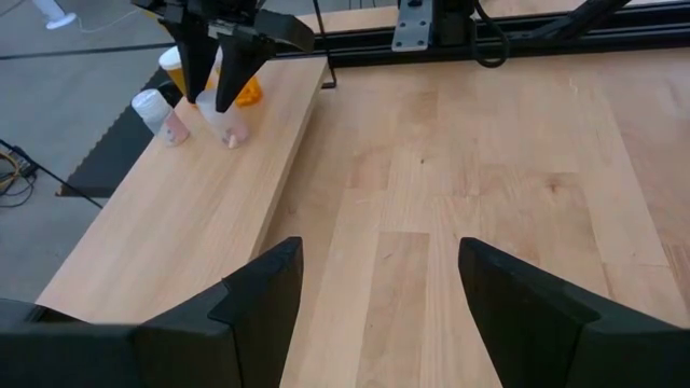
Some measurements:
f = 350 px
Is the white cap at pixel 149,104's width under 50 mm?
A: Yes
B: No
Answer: A
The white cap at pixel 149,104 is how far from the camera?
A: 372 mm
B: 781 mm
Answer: A
